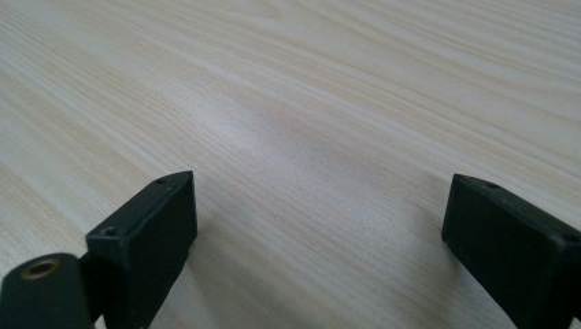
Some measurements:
1. Can you tell if the spot at pixel (265, 104) is more than 10 in away from the camera?
A) Yes
B) No
B)
2. Can you tell if the spot at pixel (118, 161) is more than 3 in away from the camera?
A) Yes
B) No
A)
3. Can you tell if the spot at pixel (217, 143) is more than 3 in away from the camera?
A) No
B) Yes
B)
4. Can you tell if the spot at pixel (376, 137) is more than 8 in away from the camera?
A) No
B) Yes
A)
